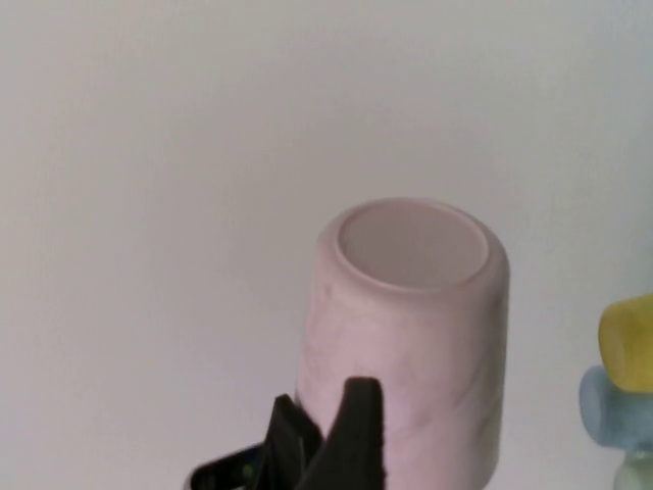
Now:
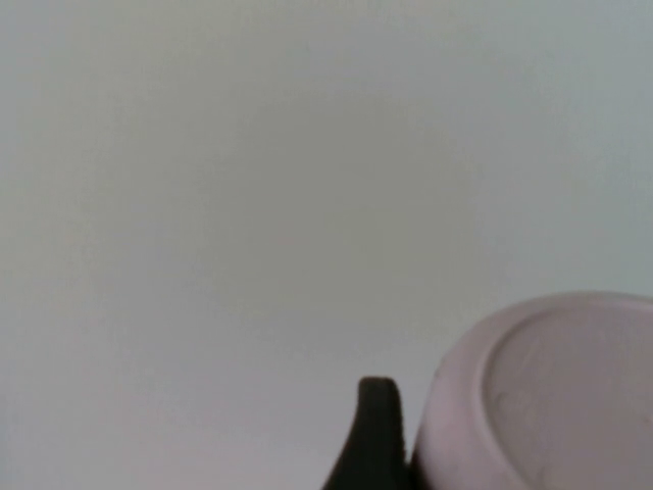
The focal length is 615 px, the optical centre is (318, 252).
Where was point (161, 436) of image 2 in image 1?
[71, 420]
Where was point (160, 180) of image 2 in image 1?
[20, 196]
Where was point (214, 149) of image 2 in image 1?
[65, 160]
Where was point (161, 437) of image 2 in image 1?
[71, 421]
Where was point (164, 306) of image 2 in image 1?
[49, 307]
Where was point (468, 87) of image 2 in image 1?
[275, 74]
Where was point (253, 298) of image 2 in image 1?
[129, 284]
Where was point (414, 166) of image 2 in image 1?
[245, 147]
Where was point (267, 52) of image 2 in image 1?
[96, 68]
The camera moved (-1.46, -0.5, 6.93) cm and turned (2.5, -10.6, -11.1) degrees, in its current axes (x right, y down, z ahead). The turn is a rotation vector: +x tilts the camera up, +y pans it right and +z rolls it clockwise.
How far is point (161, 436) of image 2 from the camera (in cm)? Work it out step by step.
Same point in image 1: (71, 420)
Lens distortion: small
With the camera's turn undone = (71, 420) rotated by (-2.5, 10.6, 11.1) degrees = (164, 400)
Shift in y = 400 - 436 = -36 px
Pixels from centre = 400 - 252 = 148 px
Depth = (focal length · move down - pixels from centre · move ahead) / shift = (615 · (-0.5) - 148 · 6.93) / (-36) = (-307.5 - 1025.64) / (-36) = -1333.14 / (-36) = 37.0 cm
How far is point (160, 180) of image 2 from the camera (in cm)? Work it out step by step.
Same point in image 1: (20, 196)
Lens distortion: small
With the camera's turn undone = (20, 196) rotated by (-2.5, 10.6, 11.1) degrees = (163, 184)
Shift in y = 184 - 180 = 4 px, too small to triangulate
Depth ≈ 35.7 cm
